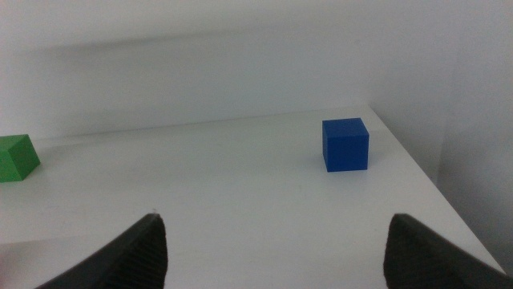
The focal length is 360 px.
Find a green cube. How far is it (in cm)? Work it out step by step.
Position in the image: (16, 157)
Endpoints: (20, 135), (20, 181)
Size in pixels = 181 - 135 = 46 px
Actual size ~ 6.8 cm
Depth = focal length * actual size / size in pixels = 360 * 6.8 / 46 = 53.2 cm
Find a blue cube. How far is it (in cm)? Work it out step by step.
Position in the image: (345, 144)
Endpoints: (344, 118), (348, 170)
Size in pixels = sqrt((348 - 344)**2 + (170 - 118)**2) = 52 px
Actual size ~ 6.8 cm
Depth = focal length * actual size / size in pixels = 360 * 6.8 / 52 = 47.1 cm
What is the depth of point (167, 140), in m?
0.599
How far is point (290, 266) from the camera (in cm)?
33.4
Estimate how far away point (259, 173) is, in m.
0.482
